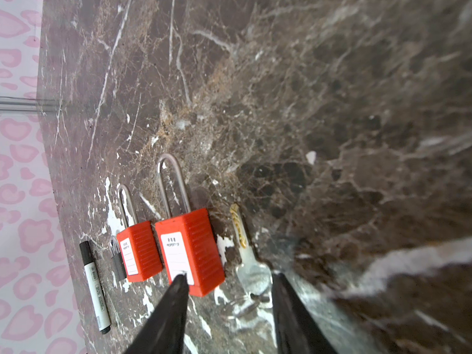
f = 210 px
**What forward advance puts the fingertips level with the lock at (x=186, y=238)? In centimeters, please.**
That'd be 3.3 centimeters.

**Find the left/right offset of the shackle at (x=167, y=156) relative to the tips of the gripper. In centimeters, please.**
Roughly 4.0 centimeters to the left.

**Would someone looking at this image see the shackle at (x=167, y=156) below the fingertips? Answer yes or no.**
No.

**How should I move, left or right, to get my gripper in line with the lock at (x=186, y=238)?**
From what I can see, left.

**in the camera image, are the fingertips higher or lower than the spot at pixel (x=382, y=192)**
In the camera image, the fingertips appear lower than the spot at pixel (x=382, y=192).

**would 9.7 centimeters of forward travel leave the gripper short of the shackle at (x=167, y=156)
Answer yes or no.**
No.

